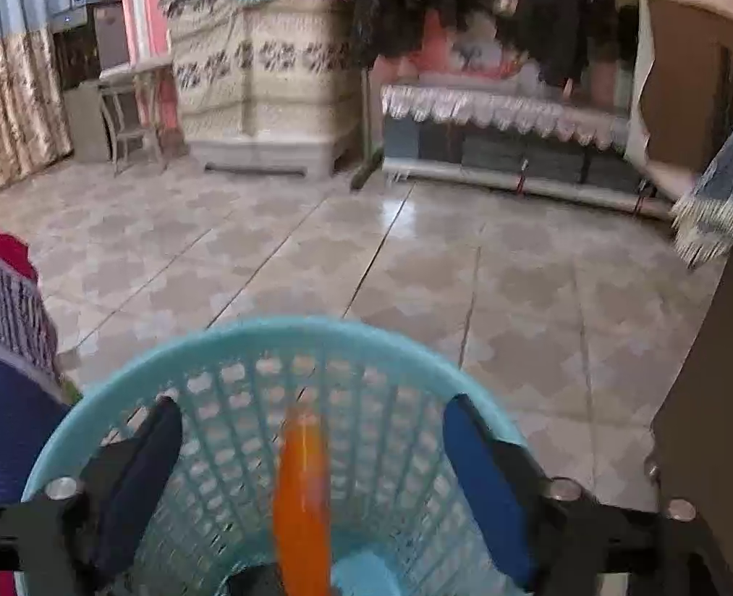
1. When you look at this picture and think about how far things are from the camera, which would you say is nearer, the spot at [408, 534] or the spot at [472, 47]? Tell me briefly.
the spot at [408, 534]
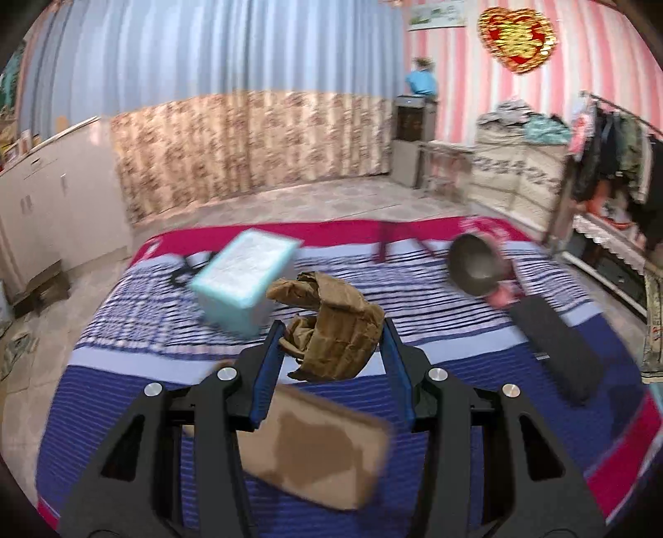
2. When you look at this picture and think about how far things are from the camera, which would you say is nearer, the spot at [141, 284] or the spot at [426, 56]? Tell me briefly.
the spot at [141, 284]
